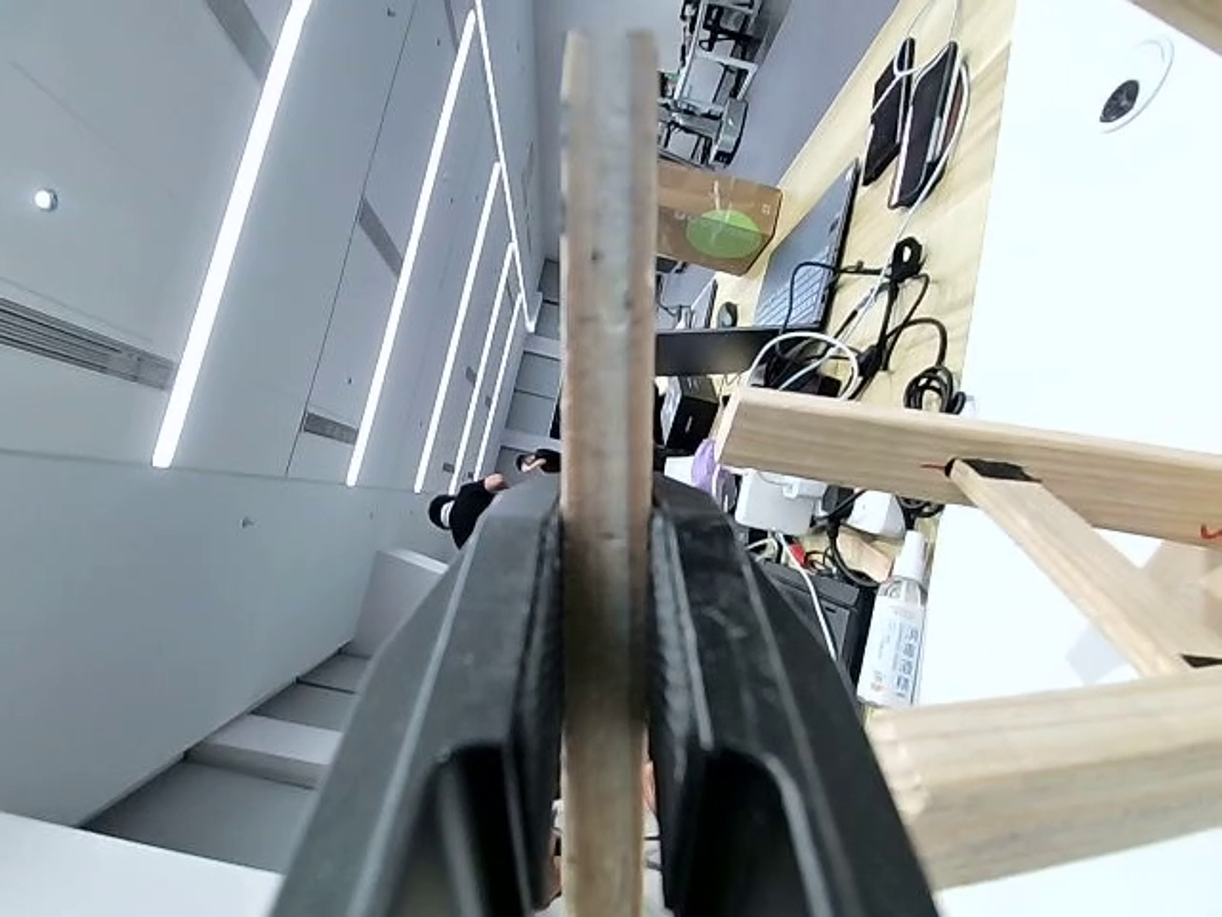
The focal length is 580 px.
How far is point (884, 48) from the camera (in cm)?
82.4
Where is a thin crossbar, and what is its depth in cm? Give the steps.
Position in the image: (606, 270)
Endpoints: (562, 473), (652, 473)
Span in the image = 652 − 562 = 90 px
Real span ≈ 1.2 cm
Distance from the camera = focal length × real span ÷ span in the image = 580 × 1.2 ÷ 90 = 7.7 cm
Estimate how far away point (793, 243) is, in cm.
103.2
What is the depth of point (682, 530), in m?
0.074
